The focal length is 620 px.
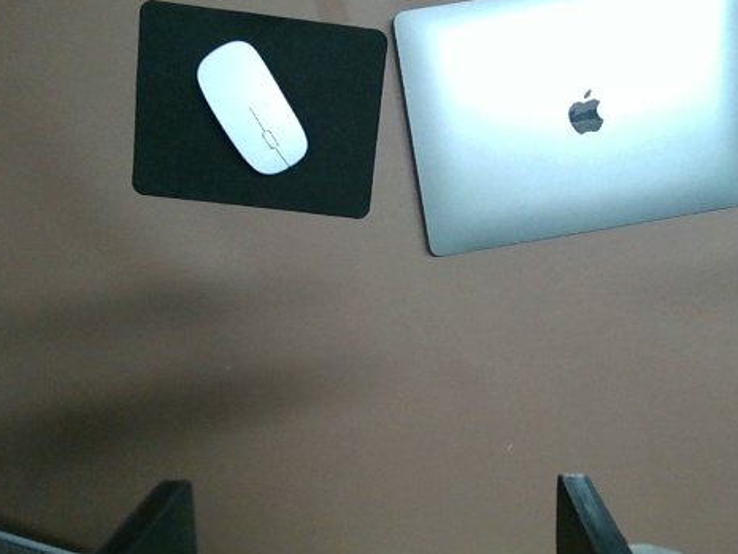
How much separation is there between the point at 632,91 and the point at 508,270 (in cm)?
19.0

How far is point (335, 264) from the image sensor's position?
55.7 cm

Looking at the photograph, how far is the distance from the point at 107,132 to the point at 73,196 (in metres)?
0.063

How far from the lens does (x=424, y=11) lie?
1.654ft

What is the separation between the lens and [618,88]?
0.513m

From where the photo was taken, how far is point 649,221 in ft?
1.775

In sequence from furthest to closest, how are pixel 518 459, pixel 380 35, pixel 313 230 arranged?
pixel 518 459 > pixel 313 230 > pixel 380 35

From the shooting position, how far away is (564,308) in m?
0.561

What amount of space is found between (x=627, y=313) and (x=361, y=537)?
0.338 meters

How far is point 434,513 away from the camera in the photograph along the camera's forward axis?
607 mm

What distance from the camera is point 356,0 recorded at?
50.9 cm

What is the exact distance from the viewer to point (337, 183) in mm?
541

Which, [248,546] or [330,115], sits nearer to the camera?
[330,115]

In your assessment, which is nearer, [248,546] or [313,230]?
[313,230]

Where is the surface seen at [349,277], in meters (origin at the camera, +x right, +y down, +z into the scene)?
(-0.016, 0.000, 0.559)

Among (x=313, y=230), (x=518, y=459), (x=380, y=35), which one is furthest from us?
(x=518, y=459)

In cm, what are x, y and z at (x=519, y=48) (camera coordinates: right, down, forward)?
(12.8, -19.4, 50.8)

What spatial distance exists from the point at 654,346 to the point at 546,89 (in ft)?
0.862

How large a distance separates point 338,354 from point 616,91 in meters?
0.341

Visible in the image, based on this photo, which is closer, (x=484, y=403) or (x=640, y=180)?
(x=640, y=180)

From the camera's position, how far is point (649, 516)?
0.603 metres

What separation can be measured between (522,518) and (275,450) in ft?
0.831

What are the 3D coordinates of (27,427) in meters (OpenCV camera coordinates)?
(-0.314, 0.139, 0.596)
